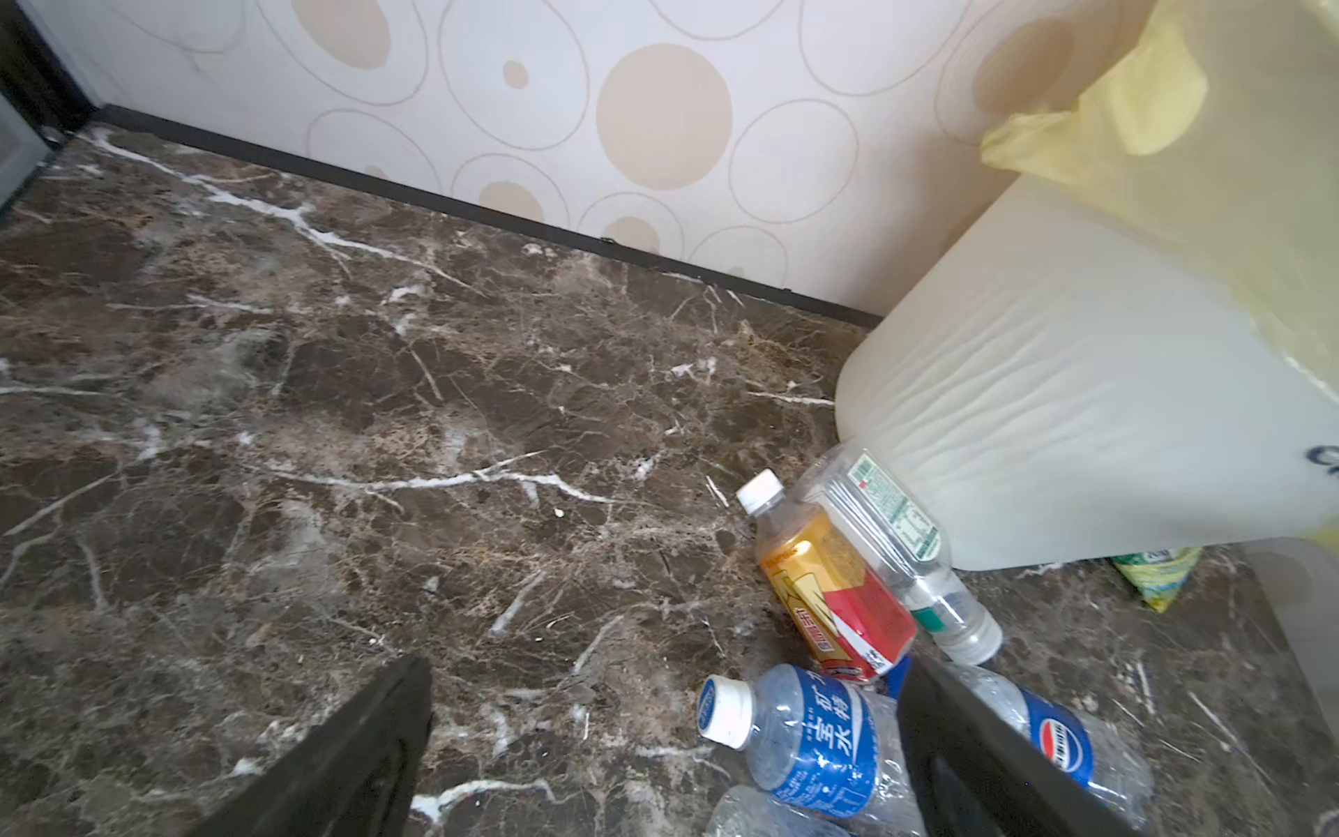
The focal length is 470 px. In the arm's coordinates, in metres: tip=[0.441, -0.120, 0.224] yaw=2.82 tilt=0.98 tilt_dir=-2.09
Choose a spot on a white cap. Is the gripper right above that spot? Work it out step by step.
White cap: pixel (727, 695)
Where the gripper would land: (552, 687)
Error right in the picture: about 0.091 m
Error up in the picture: about -0.004 m
Picture right, in the arm's axes = (cos(yaw), sin(yaw)) = (cos(2.82), sin(2.82)) = (-0.949, 0.316)
Picture up, in the arm's axes = (-sin(yaw), cos(yaw)) = (-0.316, -0.949)
Move = error right * picture right + error up * picture up = 0.091 * (-0.949, 0.316) + (-0.004) * (-0.316, -0.949) = (-0.085, 0.033) m
Target = tip + move = (0.441, -0.120) + (-0.085, 0.033) = (0.356, -0.087) m
Length of the move = sqrt((-0.085)^2 + 0.033^2) = 0.091 m
Lined up (within 0.02 m)? 0.091 >= 0.02, so no
